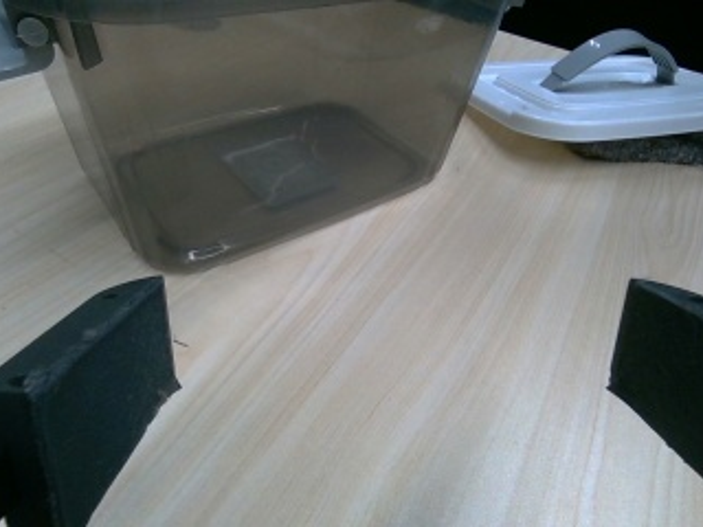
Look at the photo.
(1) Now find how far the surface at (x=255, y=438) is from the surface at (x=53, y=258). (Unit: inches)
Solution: That's roughly 5.4in.
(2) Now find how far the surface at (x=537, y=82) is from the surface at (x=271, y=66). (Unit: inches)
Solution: That's roughly 11.4in.
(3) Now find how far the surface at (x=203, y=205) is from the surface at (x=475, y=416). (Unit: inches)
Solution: That's roughly 5.6in.
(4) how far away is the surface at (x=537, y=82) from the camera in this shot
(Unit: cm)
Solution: Estimated at 38.9cm.
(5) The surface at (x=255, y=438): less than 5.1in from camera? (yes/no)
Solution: No.
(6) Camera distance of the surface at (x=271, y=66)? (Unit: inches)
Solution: Looks like 6.9in.
